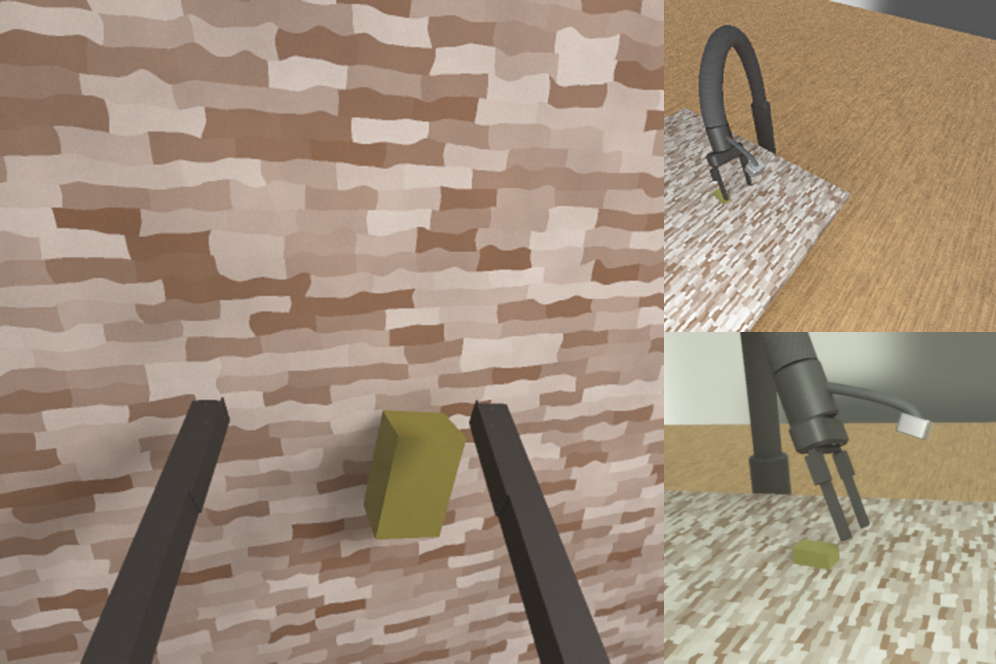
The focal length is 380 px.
Operator: Need the farther of the point at column 43, row 28 and the block near column 412, row 474 from the camera.
Robot: block near column 412, row 474
Operator: Range to the point at column 52, row 99 (cm)?
Robot: 12.2
Operator: I want to know how far the block near column 412, row 474 is from the point at column 317, row 219. Use cm.
Robot: 11.2
Operator: Quick one: the point at column 646, row 483 nearer the lens than the point at column 474, row 225? True or false?
Robot: False
